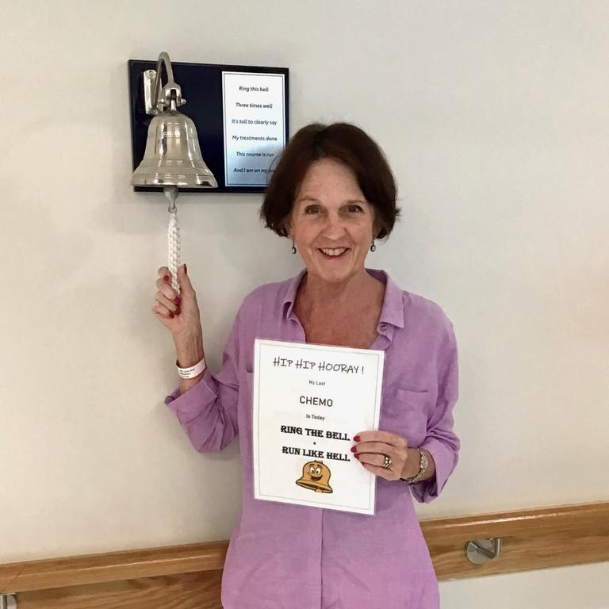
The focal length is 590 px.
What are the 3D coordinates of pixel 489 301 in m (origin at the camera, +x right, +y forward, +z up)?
(0.43, 1.39, 0.01)

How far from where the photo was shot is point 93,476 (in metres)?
1.24

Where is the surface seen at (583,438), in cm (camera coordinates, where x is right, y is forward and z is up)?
(70, 149, -34)

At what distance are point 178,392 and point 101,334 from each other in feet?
0.64

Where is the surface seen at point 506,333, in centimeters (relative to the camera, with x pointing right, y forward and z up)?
(48, 141, -7)

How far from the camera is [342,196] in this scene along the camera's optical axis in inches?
40.8

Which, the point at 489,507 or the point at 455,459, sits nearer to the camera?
the point at 455,459

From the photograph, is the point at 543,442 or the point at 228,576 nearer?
the point at 228,576

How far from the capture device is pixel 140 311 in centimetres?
123

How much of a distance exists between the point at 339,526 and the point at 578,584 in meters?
0.87

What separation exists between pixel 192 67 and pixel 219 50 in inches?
2.9

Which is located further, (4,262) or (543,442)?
(543,442)

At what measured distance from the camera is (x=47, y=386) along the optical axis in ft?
3.94

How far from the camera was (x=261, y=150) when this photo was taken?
4.01ft

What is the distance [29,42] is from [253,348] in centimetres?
71

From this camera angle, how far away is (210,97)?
1179 millimetres

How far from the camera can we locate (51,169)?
1.15 meters

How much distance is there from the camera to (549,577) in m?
1.54

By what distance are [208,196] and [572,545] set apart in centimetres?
125

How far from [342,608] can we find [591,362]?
0.85 m

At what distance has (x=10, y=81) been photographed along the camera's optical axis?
1111 mm
